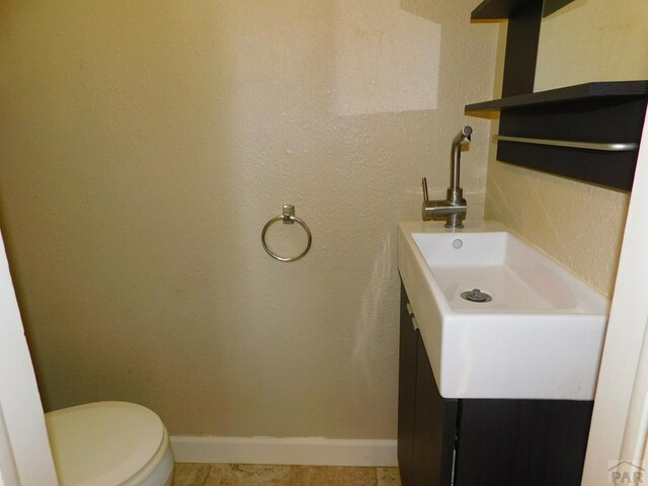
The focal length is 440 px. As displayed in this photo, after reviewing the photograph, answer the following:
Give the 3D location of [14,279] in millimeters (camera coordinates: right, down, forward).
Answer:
(-1174, 140, 1676)

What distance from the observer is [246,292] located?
1.64 m

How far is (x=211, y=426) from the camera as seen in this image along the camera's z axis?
1.80 metres

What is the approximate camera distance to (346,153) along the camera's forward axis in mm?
1498

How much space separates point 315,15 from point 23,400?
1.30 metres

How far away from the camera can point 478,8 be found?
1.26 metres

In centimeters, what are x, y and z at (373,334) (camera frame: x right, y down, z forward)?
(18, 34, 165)

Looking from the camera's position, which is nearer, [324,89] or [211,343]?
[324,89]

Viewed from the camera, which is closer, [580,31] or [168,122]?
[580,31]

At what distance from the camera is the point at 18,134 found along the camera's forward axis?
154cm

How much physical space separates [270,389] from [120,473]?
2.17ft

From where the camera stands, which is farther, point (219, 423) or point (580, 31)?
point (219, 423)

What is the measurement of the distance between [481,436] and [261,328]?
997 millimetres

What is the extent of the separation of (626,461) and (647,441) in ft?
0.16

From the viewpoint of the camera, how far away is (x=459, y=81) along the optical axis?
1.42 metres

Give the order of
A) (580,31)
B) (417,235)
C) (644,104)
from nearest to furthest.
(644,104)
(580,31)
(417,235)

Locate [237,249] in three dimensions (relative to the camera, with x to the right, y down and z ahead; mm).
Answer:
(-314, 24, 1600)

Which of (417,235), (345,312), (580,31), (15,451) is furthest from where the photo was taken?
(345,312)

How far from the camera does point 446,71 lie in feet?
4.65

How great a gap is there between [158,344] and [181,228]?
48 centimetres

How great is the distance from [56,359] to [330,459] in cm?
116

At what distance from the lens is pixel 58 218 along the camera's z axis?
160 centimetres

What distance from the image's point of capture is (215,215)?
1567 mm
